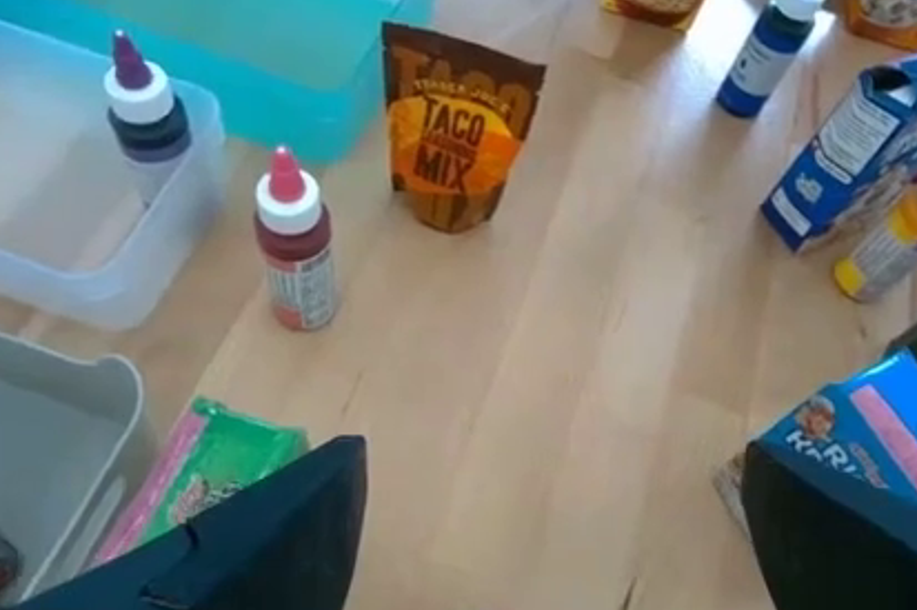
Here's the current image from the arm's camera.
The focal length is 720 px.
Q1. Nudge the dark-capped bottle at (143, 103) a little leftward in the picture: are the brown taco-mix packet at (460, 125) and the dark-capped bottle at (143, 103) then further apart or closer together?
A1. further apart

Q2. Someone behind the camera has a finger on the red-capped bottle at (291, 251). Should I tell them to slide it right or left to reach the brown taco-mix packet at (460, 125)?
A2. right

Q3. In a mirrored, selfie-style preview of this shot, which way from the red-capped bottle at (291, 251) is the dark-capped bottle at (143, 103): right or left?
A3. right

